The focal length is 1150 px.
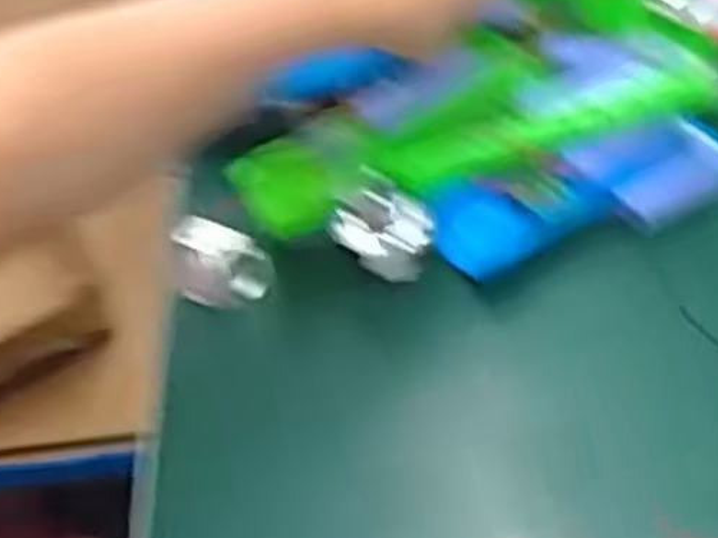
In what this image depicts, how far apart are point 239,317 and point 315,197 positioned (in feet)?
0.235

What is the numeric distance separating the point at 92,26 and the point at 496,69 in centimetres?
22.6

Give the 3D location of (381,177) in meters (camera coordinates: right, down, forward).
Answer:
(0.011, -0.046, 0.578)

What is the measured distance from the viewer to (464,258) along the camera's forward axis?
1.872ft

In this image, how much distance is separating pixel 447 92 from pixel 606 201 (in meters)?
0.098

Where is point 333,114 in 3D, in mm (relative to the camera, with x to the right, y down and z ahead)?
(-13, -80, 590)

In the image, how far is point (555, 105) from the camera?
0.578m

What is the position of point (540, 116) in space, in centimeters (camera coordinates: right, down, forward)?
(9.2, -7.7, 57.7)

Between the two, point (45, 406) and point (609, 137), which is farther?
point (45, 406)

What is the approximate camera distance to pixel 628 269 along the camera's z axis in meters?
0.560

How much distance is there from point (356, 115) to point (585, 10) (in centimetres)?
13.4

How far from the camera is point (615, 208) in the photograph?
0.579 metres

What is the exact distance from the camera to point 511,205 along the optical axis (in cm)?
57.9

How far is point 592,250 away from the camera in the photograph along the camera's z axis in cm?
57.1

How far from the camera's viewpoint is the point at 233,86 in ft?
1.619

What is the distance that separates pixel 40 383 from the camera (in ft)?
2.599

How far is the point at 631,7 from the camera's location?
601 millimetres

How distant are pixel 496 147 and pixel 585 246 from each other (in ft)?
0.219

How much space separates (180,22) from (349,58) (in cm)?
15.5

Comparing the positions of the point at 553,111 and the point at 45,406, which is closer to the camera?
the point at 553,111
